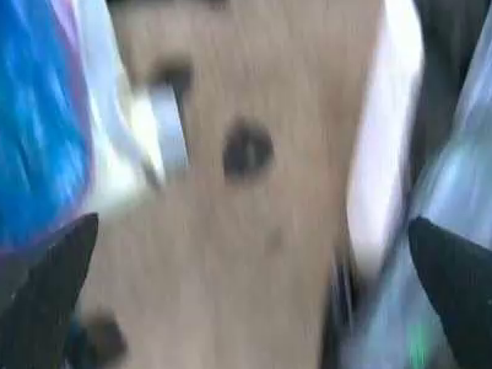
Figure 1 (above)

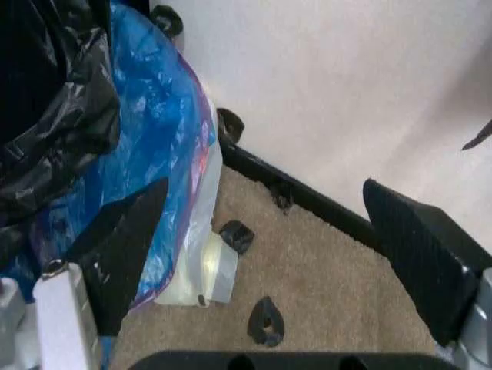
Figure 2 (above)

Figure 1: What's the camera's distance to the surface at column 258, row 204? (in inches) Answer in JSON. {"result_in": 18.7}
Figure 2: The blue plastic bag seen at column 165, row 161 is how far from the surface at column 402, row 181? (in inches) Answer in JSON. {"result_in": 15.7}
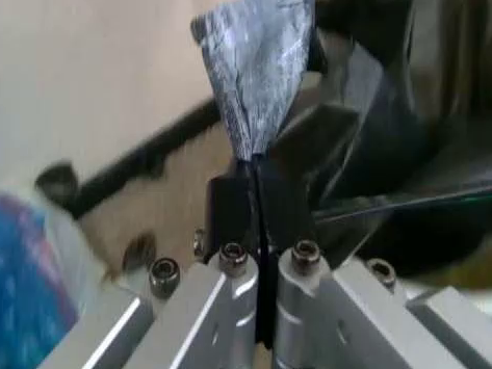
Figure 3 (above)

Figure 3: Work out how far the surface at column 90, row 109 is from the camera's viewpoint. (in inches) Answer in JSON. {"result_in": 19.2}
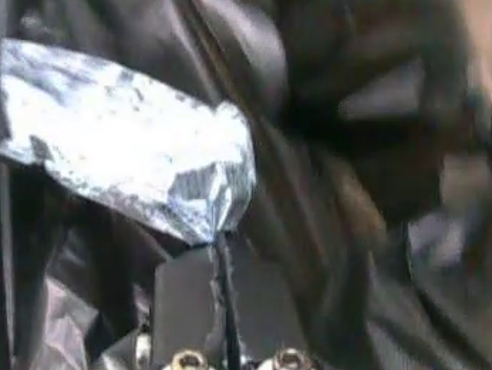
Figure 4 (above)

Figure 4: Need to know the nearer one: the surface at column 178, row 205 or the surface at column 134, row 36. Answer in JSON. {"result": "surface at column 178, row 205"}
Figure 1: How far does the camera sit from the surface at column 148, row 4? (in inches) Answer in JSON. {"result_in": 22.5}
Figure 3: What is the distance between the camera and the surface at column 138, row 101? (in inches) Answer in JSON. {"result_in": 20.5}
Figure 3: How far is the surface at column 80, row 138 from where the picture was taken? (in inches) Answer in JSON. {"result_in": 20.0}
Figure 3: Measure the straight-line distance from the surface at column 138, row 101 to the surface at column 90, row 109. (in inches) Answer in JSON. {"result_in": 2.8}
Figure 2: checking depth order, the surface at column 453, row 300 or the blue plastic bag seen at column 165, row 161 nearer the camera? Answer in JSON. {"result": "surface at column 453, row 300"}
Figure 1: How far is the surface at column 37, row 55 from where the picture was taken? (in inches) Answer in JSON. {"result_in": 14.9}
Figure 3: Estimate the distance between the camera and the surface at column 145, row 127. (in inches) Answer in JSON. {"result_in": 21.9}
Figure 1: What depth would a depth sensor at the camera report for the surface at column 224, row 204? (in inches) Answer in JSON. {"result_in": 18.7}
